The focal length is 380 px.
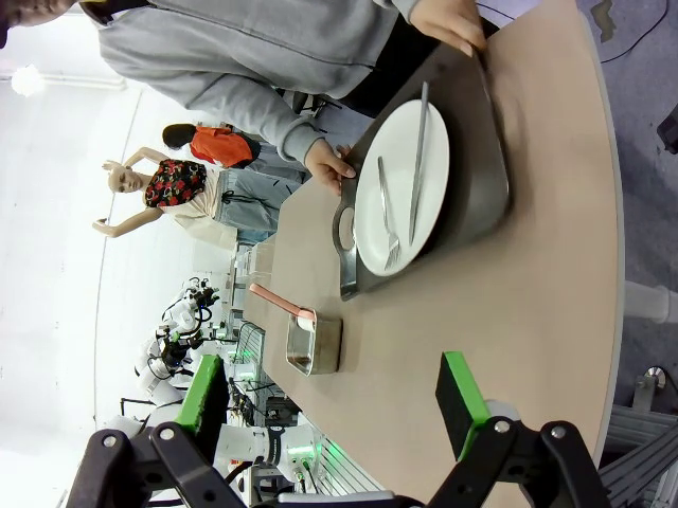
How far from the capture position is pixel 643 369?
31.85 inches

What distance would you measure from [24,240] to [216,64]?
4853mm

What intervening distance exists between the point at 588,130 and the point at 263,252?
2201 mm

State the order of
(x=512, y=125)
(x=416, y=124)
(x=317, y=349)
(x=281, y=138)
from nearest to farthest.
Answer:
(x=512, y=125) → (x=416, y=124) → (x=317, y=349) → (x=281, y=138)

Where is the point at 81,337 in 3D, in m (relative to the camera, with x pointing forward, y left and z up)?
(3.978, 3.237, -0.956)

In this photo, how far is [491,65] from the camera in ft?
1.308

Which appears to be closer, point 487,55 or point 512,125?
point 512,125

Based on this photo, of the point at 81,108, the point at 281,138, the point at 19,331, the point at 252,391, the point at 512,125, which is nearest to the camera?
the point at 512,125

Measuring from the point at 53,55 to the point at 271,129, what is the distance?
5.050 m

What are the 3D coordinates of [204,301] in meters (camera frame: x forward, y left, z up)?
(2.382, 0.876, -0.262)

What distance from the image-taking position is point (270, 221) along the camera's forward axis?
2054 millimetres

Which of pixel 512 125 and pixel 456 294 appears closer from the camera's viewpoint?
pixel 512 125

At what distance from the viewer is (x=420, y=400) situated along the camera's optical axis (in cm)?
44.9

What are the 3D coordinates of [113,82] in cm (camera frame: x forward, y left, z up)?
(422.8, 310.2, 245.2)

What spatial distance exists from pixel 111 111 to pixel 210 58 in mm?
4879

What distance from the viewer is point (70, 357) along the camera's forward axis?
153.01 inches

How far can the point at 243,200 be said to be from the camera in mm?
1971

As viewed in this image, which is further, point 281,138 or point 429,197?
point 281,138

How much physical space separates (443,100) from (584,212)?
0.275 metres

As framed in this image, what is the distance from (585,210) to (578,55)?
153 millimetres

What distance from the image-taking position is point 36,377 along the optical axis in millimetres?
3633

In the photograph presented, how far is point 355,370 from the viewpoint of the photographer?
0.625 m

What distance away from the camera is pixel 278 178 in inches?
82.76
